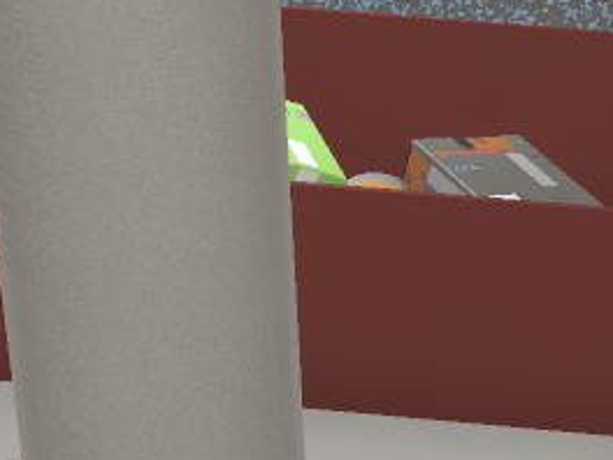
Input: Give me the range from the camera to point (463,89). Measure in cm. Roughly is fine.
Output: 129
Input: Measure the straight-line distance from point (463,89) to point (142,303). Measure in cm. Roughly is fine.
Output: 85
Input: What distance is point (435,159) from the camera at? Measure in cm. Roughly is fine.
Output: 114
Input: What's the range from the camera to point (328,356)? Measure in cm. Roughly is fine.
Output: 104
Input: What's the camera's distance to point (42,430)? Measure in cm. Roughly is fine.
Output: 48
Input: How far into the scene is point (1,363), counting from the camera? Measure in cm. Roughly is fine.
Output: 105
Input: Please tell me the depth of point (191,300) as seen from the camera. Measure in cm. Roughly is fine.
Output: 45
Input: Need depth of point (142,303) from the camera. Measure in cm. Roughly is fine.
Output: 45
